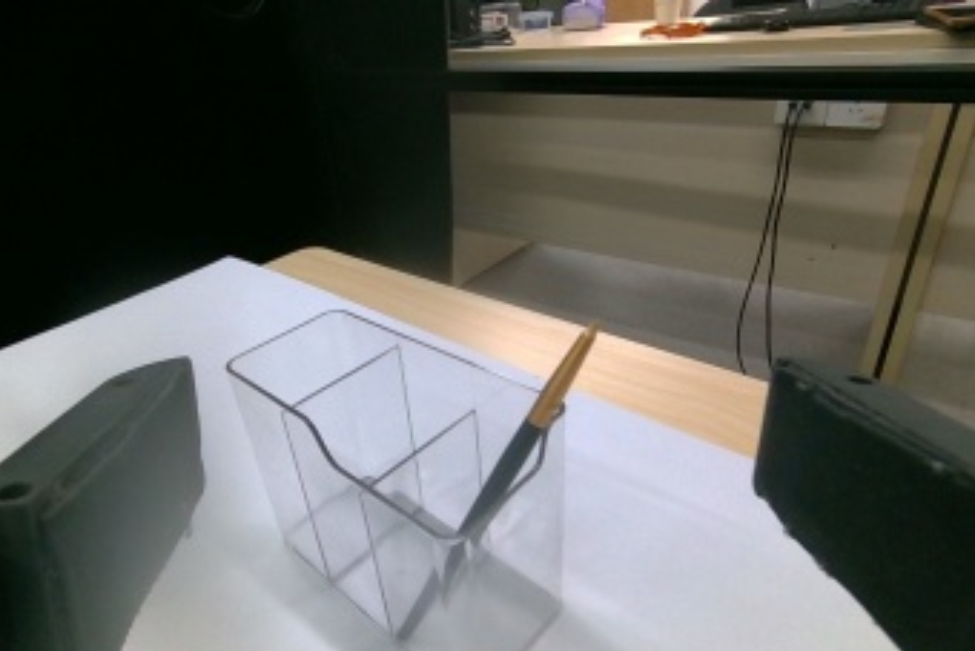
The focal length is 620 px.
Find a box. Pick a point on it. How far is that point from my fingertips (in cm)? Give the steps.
Where the fingertips would meet: pixel (469, 390), depth ≈ 11.2 cm
Box: pixel (382, 423), depth ≈ 27.0 cm
Forward = object depth - fingertip depth = 27.0 - 11.2 = 15.8 cm
Right of the fingertips ≈ -2.5 cm
Down from the fingertips ≈ 2.6 cm
Distance = √(forward² + right² + down²) = √(15.8² + (-2.5)² + 2.6²) = 16.2 cm
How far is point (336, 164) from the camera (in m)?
1.553
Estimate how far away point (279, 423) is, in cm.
23.4
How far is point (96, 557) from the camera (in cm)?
6.4
